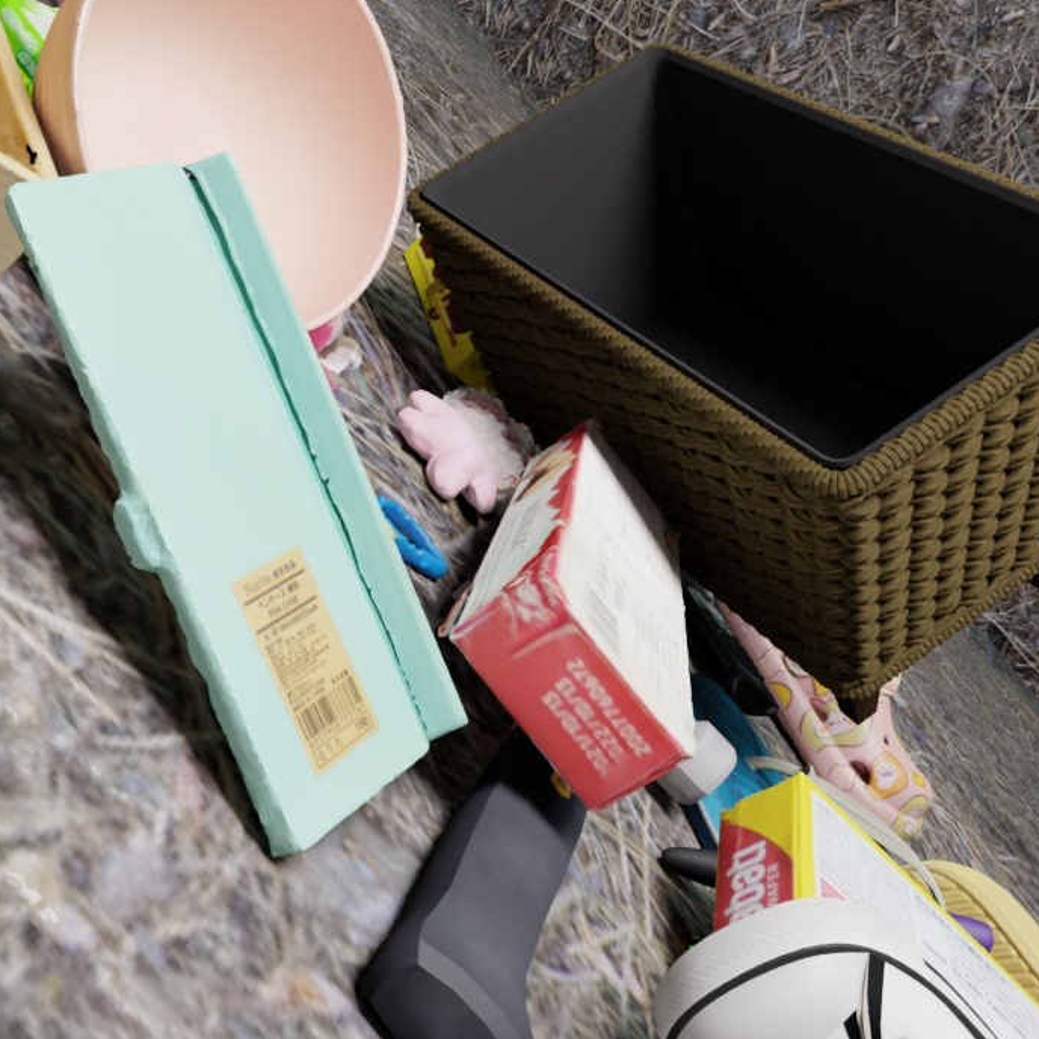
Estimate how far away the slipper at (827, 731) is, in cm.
88.3
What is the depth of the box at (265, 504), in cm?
40.4
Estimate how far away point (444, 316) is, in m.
0.869
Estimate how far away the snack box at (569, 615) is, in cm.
54.0
